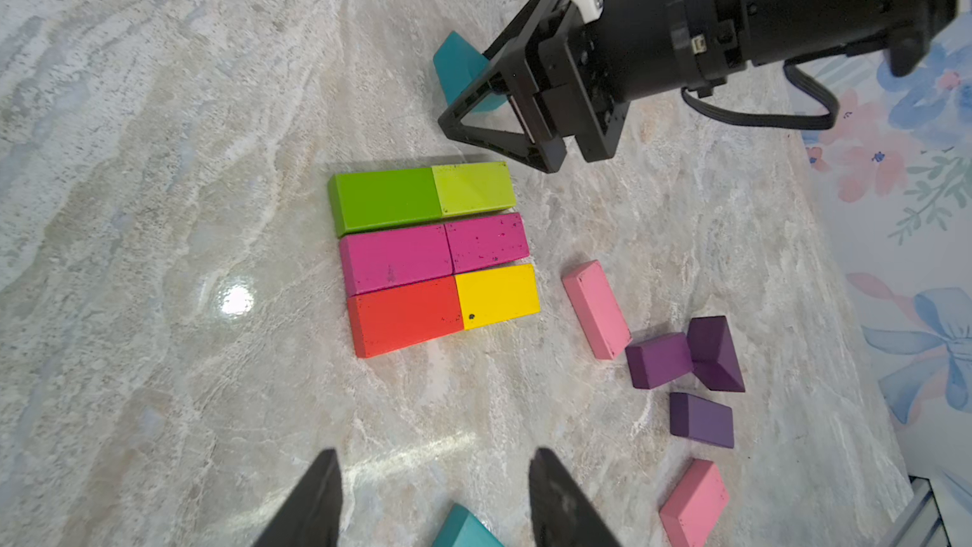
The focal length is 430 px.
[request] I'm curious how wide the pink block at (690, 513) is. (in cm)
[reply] 3.8 cm
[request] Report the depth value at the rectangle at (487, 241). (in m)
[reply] 0.263 m
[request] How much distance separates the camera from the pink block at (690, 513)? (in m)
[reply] 0.297 m
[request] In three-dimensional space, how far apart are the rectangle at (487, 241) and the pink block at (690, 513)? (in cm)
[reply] 23.3 cm
